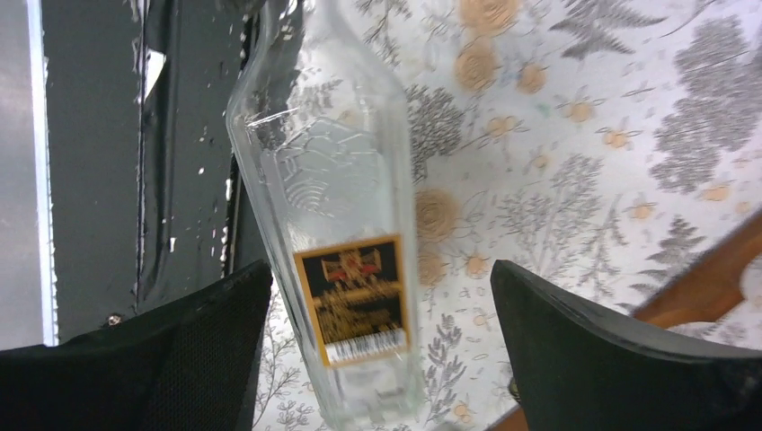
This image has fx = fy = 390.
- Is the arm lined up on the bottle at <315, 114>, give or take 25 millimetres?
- no
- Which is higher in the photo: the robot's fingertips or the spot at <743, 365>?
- the robot's fingertips
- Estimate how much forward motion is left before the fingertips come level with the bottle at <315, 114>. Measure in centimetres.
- roughly 3.2 centimetres
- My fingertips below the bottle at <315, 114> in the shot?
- yes
